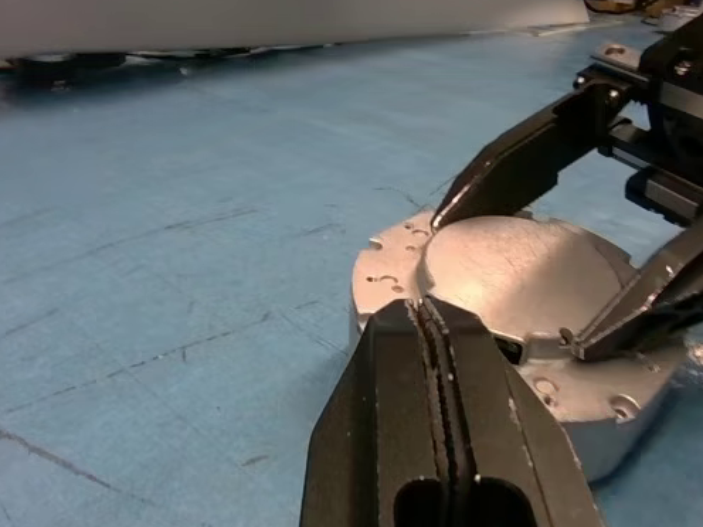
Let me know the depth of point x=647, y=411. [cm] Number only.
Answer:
12.8
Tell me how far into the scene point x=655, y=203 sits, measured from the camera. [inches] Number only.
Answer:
7.1
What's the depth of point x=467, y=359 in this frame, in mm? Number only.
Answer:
77
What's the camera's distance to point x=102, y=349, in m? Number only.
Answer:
0.194
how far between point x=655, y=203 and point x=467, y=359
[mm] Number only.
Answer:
136
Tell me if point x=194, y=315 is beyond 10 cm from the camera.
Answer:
Yep
